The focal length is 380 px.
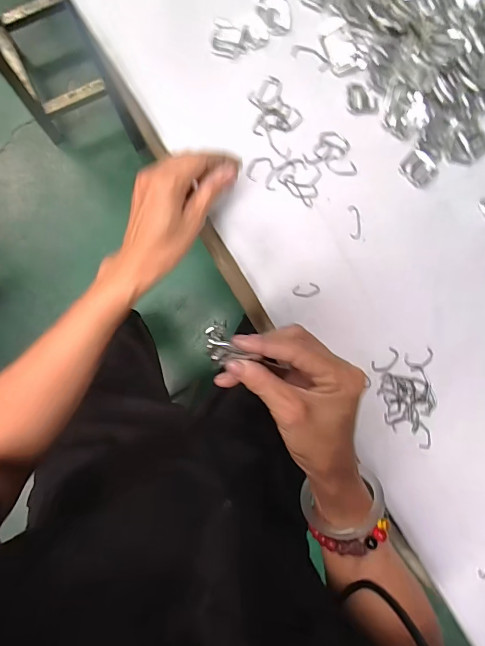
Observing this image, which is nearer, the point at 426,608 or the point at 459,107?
the point at 426,608

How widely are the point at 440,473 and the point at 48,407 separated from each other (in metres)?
0.395

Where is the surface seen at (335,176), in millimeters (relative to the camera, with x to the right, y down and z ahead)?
(100, -157, 409)

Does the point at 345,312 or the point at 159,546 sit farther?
the point at 345,312

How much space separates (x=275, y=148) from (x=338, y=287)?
0.162 metres

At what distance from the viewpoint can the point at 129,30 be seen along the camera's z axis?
391mm

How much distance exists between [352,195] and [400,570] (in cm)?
35.0

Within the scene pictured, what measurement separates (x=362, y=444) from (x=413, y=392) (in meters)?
0.078

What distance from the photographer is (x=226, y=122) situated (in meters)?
0.402

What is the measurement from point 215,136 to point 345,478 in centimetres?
34.9

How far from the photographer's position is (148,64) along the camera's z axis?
1.296 feet

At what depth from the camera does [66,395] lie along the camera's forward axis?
0.312m

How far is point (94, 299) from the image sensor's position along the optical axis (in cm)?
30.9

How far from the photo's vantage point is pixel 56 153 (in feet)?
3.778

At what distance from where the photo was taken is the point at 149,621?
21.9 cm

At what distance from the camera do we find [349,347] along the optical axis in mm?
404

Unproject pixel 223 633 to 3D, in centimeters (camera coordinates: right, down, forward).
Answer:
(-1.1, 17.9, 21.4)

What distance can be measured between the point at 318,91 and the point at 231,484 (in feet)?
1.356

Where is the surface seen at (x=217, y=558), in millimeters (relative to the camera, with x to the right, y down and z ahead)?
(-18, 167, 264)

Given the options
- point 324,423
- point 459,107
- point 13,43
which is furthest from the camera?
point 13,43

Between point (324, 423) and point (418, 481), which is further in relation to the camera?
point (418, 481)

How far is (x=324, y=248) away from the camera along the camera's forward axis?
406 millimetres

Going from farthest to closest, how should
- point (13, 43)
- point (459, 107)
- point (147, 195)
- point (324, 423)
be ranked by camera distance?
point (13, 43) → point (459, 107) → point (147, 195) → point (324, 423)
